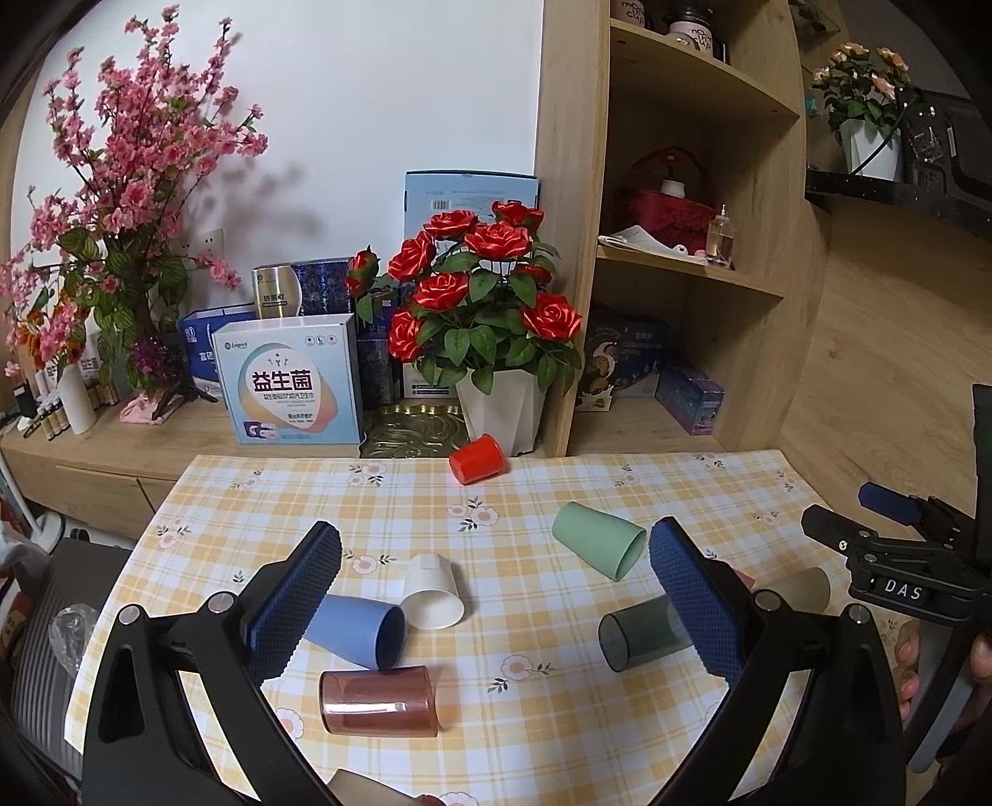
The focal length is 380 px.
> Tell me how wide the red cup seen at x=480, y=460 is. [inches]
It measures about 3.1 inches.
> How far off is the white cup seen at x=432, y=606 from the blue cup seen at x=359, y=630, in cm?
approx 8.9 centimeters
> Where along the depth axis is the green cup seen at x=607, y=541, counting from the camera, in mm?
The green cup seen at x=607, y=541 sits about 403 millimeters away.
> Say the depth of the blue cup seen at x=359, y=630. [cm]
The blue cup seen at x=359, y=630 sits about 27.7 centimeters away.
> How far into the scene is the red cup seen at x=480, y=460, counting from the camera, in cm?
Looks like 56.1 centimeters.
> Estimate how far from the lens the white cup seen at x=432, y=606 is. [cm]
I'd estimate 34.7 centimeters.
